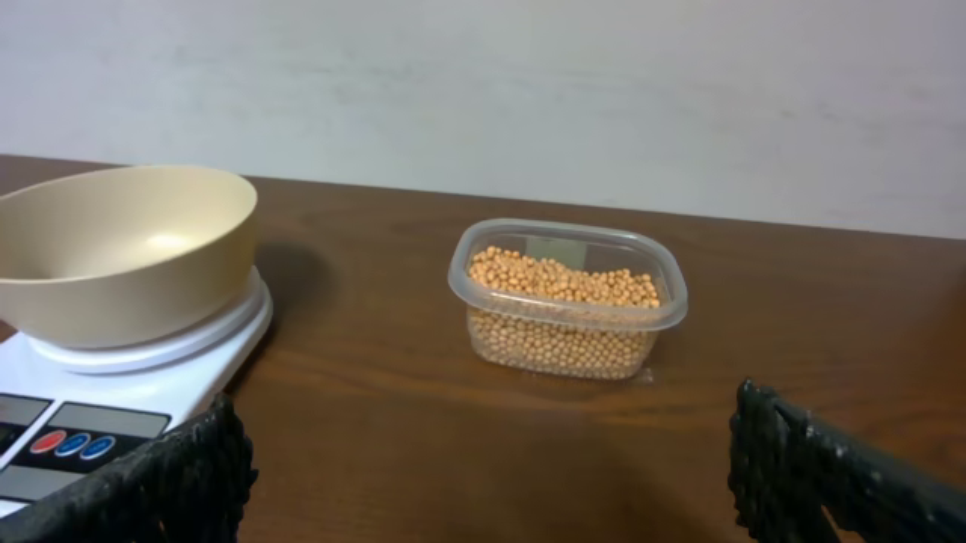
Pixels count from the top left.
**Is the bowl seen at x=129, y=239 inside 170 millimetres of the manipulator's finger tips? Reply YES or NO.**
NO

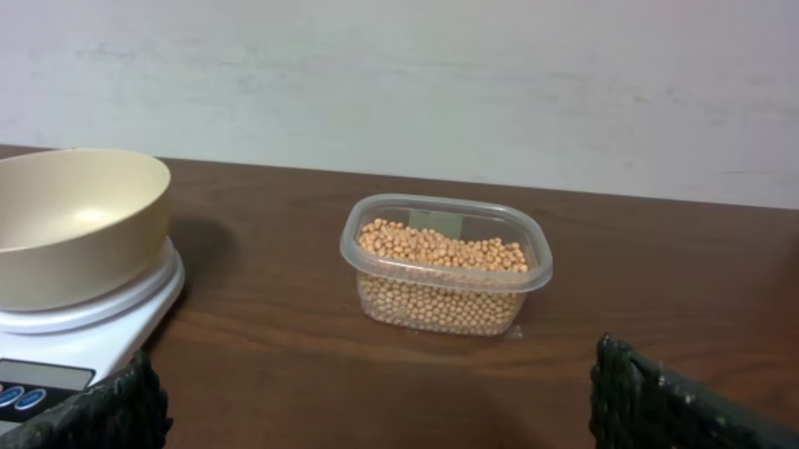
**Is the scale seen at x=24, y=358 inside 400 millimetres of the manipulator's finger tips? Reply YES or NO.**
YES

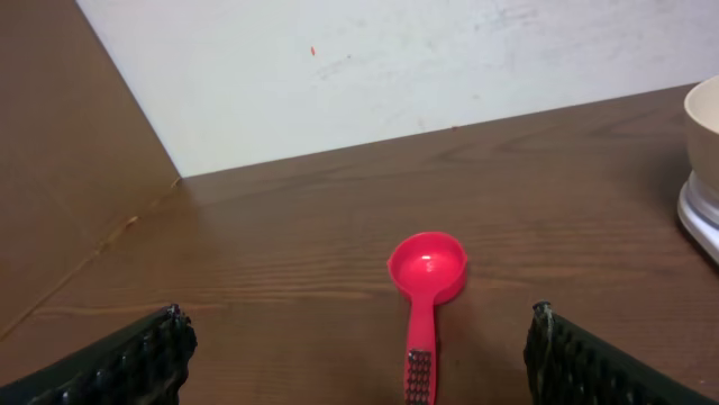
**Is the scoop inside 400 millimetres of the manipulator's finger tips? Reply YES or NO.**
YES

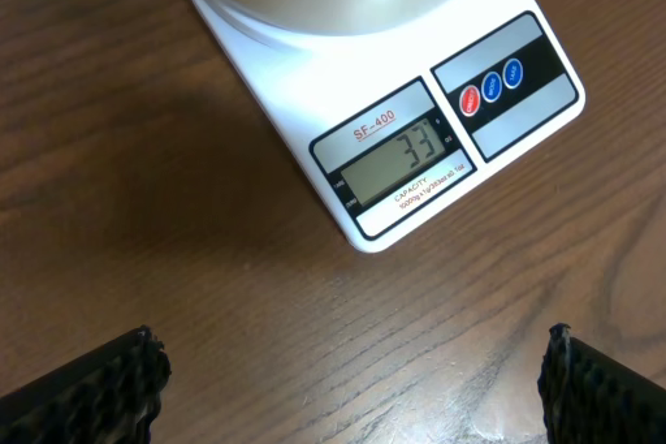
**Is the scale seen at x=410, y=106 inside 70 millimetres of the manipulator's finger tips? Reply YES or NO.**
NO

